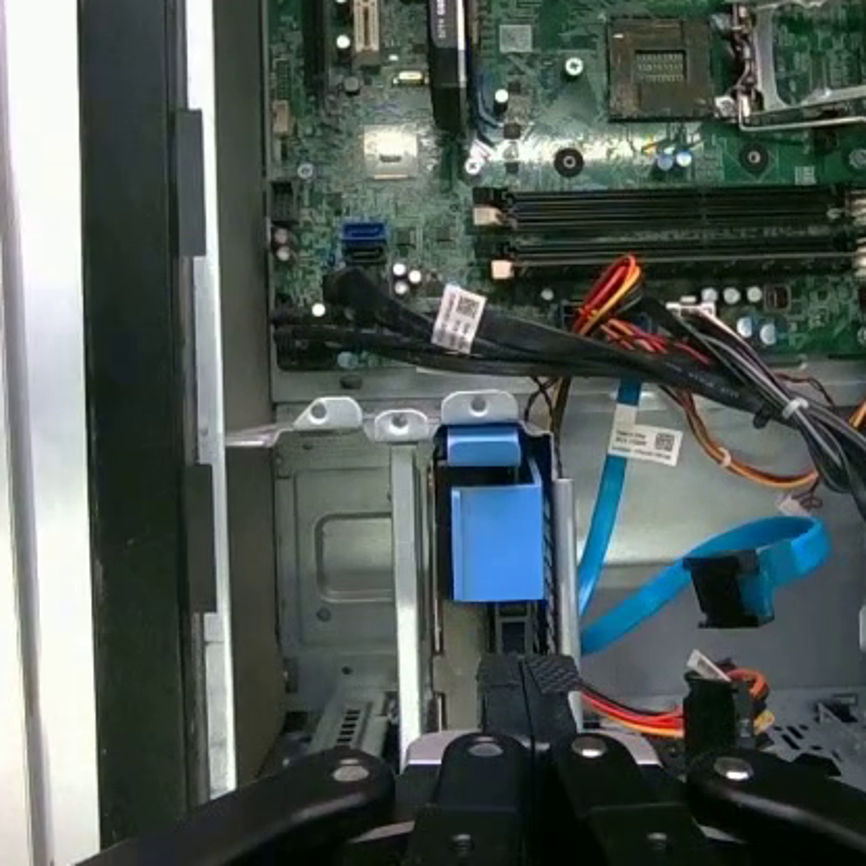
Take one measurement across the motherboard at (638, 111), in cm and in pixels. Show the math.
Actual size ~ 22.9 cm
Endpoints: (269, 111), (850, 111)
Apparent size = 850 - 269 = 581 px
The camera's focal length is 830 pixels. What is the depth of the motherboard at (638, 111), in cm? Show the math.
Distance = focal length * actual size / apparent size = 830 * 22.9 / 581 = 32.7 cm
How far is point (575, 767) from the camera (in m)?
0.11
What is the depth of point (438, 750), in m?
0.12
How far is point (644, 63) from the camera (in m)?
0.33
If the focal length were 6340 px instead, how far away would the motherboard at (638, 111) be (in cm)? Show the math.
Distance = focal length * actual size / apparent size = 6340 * 22.9 / 581 = 249.9 cm
